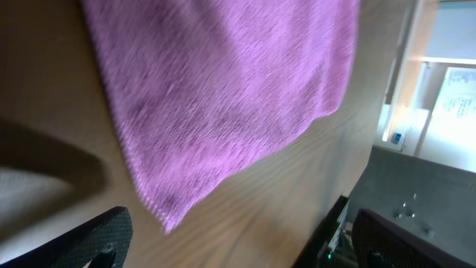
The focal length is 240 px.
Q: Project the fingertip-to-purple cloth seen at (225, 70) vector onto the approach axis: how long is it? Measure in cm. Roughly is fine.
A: 8 cm
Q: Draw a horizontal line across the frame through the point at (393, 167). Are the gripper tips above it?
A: no
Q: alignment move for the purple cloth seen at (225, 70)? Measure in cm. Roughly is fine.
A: left 1 cm, up 4 cm
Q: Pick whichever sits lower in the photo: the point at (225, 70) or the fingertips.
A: the fingertips
